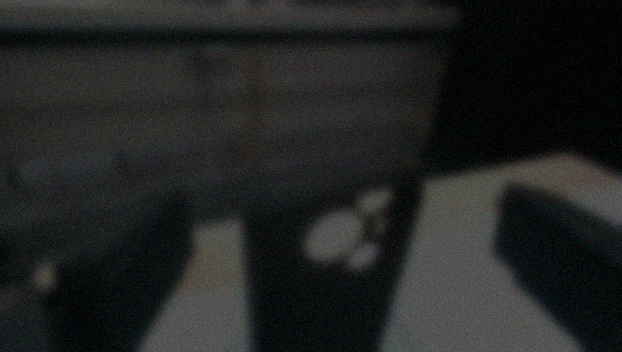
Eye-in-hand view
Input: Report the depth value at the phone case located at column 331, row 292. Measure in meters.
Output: 0.15 metres
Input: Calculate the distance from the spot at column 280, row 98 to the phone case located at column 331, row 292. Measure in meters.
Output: 1.36 metres
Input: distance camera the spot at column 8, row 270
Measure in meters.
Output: 1.11 metres
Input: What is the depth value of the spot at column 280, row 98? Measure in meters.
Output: 1.44 metres
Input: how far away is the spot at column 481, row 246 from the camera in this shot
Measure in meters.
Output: 0.33 metres
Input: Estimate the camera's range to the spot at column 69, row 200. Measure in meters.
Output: 1.41 metres
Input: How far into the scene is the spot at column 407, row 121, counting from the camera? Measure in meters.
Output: 2.24 metres
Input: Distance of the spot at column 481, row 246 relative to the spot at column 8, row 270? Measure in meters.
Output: 1.49 metres
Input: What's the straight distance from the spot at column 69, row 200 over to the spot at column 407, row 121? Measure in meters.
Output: 2.00 metres
